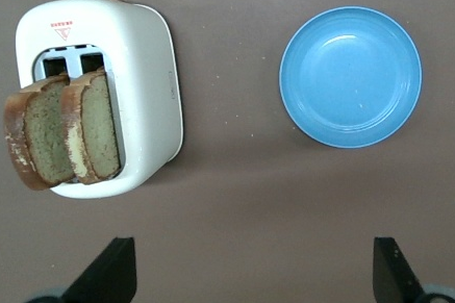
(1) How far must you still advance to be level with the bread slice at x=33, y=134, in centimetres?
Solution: approximately 20.9 centimetres
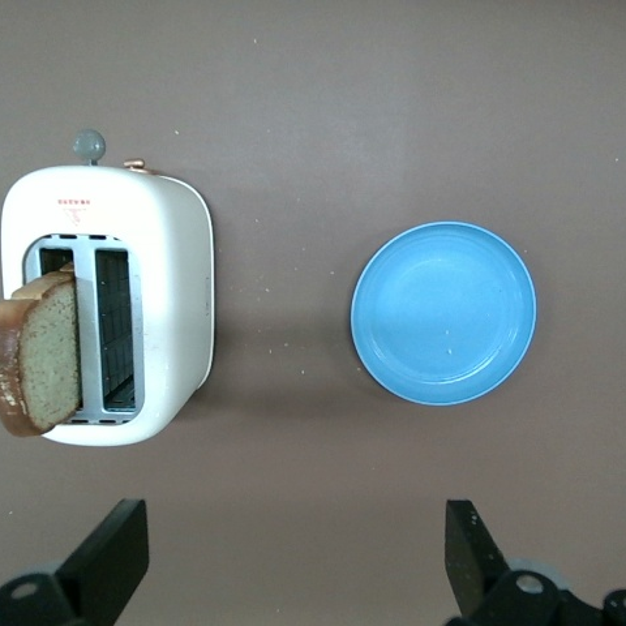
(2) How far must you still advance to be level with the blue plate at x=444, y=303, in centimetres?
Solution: approximately 39.3 centimetres
